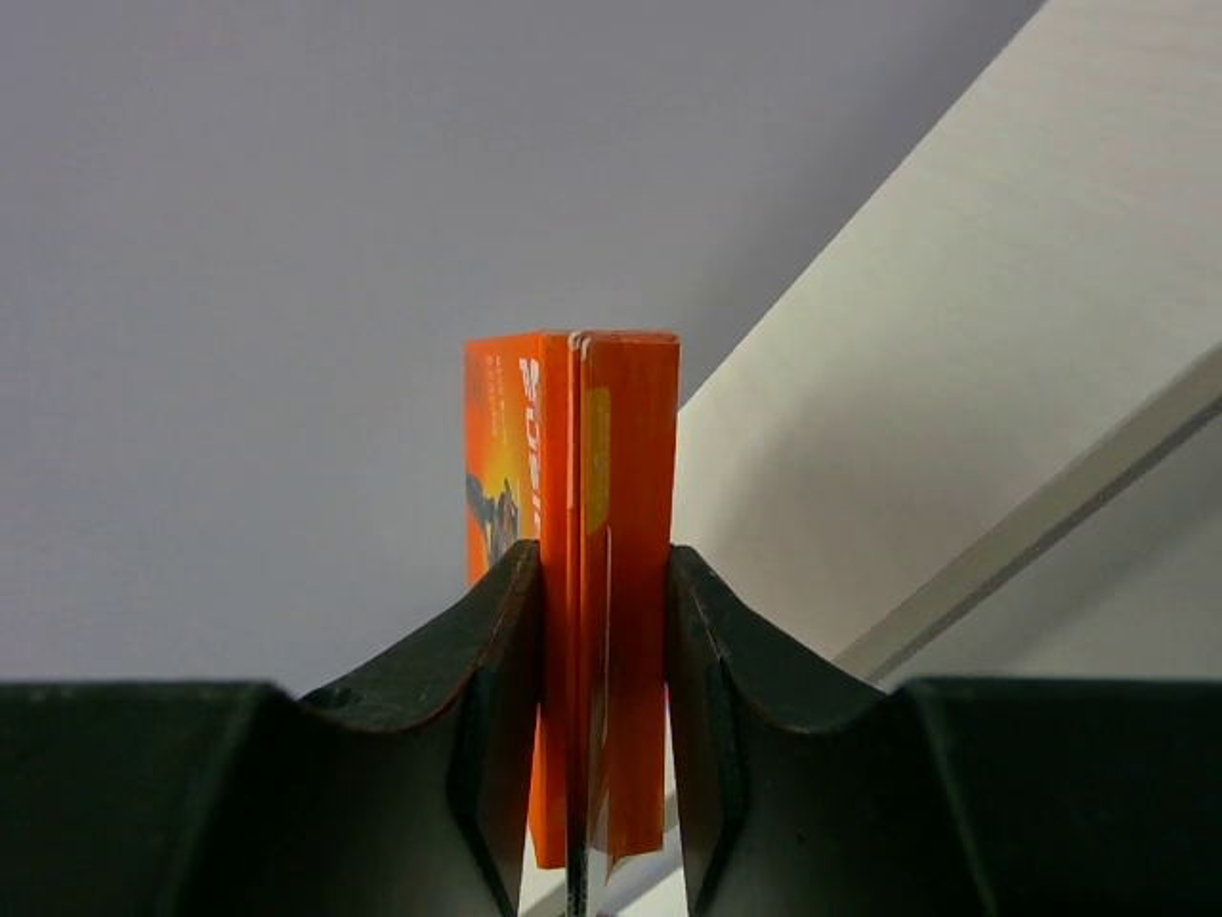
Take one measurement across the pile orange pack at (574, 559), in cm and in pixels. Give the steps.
Real size ~ 8.5 cm
Endpoints: (571, 333), (580, 845)
Size in the image = sqrt((580 - 571)**2 + (845 - 333)**2) = 512 px
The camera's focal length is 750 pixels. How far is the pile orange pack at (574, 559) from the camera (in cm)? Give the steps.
Distance = focal length * real size / size in the image = 750 * 8.5 / 512 = 12.5 cm
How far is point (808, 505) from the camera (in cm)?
29.0
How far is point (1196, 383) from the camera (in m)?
0.196
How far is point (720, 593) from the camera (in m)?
0.112
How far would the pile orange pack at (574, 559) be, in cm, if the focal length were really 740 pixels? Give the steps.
Distance = focal length * real size / size in the image = 740 * 8.5 / 512 = 12.3 cm
